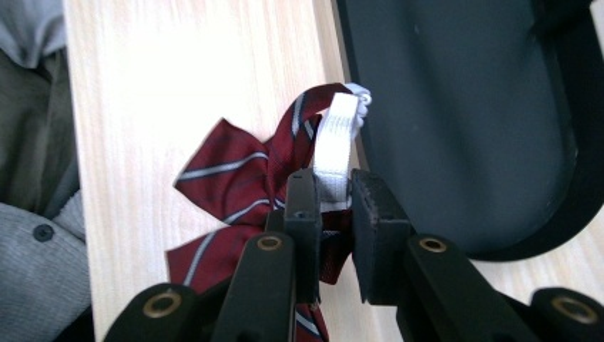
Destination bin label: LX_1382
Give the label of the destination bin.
The destination bin label is LX_1382.
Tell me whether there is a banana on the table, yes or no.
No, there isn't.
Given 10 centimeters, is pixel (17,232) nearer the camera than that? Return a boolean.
False
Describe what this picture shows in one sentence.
A black gripper is over a light wood-grain surface, at the white band of a dark red striped fabric item beside a black tray-like container.
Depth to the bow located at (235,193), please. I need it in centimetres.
20.7 centimeters.
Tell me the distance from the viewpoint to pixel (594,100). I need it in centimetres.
19.8 centimeters.
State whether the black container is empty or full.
It looks empty.
